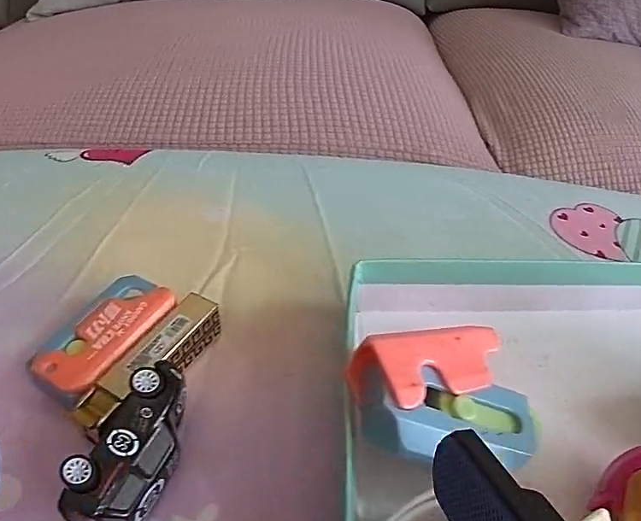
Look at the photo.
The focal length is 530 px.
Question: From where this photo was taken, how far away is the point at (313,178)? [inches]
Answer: 13.3 inches.

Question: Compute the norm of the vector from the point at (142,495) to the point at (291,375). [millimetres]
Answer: 86 millimetres.

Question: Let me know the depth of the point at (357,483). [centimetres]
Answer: 18.5 centimetres.

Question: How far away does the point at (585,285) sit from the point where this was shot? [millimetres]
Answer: 245 millimetres.

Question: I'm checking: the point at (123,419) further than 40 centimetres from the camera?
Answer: No.

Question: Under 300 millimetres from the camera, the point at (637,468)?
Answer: Yes.

